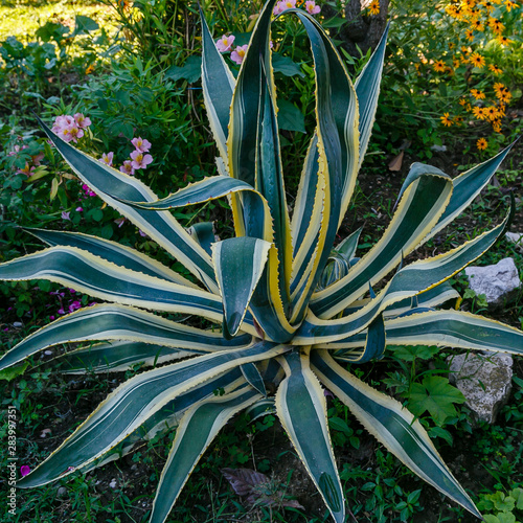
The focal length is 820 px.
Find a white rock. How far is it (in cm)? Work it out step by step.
Location: (482, 381)
Endpoints: (470, 353), (495, 418)
Span in pixels = √((495 − 470)² + (418 − 353)²) = 70 px
Real span ≈ 18.0 cm
Depth = focal length × real span / span in pixels = 820 × 18.0 / 70 = 210.9 cm
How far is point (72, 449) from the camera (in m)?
1.734
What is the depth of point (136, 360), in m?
2.092
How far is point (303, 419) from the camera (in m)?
1.730
